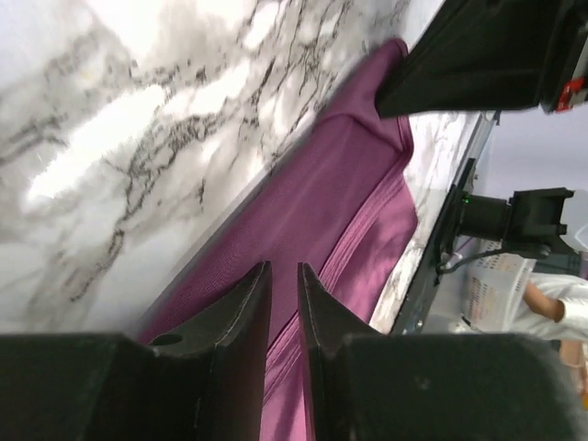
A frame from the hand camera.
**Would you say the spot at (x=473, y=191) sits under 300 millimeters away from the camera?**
No

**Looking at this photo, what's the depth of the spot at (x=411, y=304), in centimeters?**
42.3 centimeters

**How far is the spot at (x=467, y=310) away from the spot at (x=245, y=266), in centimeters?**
91.5 centimeters

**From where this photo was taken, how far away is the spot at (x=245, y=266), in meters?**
0.143 meters

